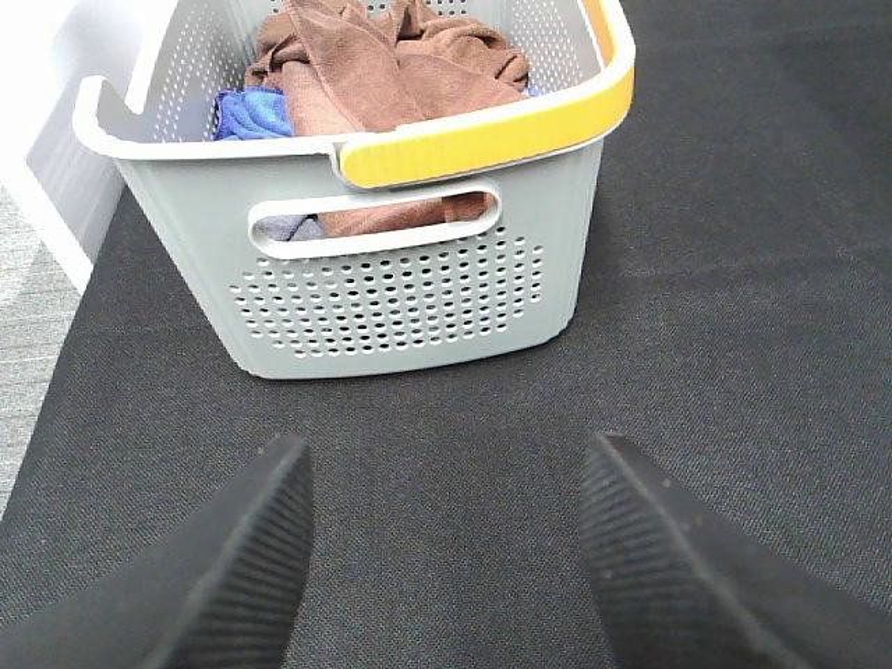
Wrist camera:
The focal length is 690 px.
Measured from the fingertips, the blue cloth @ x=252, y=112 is 44.0 centimeters away.
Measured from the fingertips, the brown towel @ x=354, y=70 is 44.0 centimeters away.
